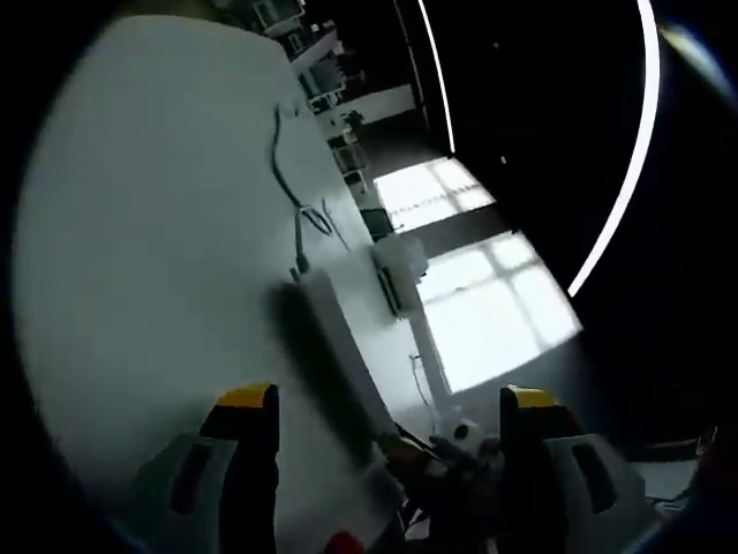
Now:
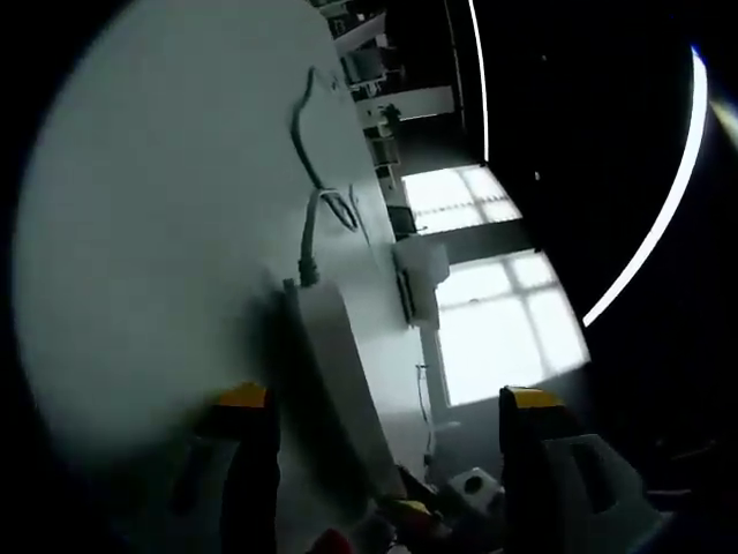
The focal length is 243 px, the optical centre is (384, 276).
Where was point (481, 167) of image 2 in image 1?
[449, 159]
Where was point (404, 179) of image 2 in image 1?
[375, 181]
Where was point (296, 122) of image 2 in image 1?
[274, 157]
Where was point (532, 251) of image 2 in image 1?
[509, 233]
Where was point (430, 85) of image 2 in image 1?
[390, 86]
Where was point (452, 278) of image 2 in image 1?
[433, 270]
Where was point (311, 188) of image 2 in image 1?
[293, 207]
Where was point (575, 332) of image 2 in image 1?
[564, 304]
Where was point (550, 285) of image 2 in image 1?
[532, 263]
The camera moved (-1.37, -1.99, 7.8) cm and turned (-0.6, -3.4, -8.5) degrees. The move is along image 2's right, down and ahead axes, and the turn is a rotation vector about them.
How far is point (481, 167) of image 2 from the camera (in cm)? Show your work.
In image 1: (449, 159)
Lens distortion: too large to triangulate
Depth ≈ 418.6 cm
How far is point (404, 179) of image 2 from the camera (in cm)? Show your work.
In image 1: (375, 181)
Lens distortion: small
Corrected for the turn = (375, 181) rotated by (0.6, 3.4, 8.5) degrees = (404, 179)
Disparity in x = 404 - 404 = 0 px, too small to triangulate
Depth ≈ 442.3 cm
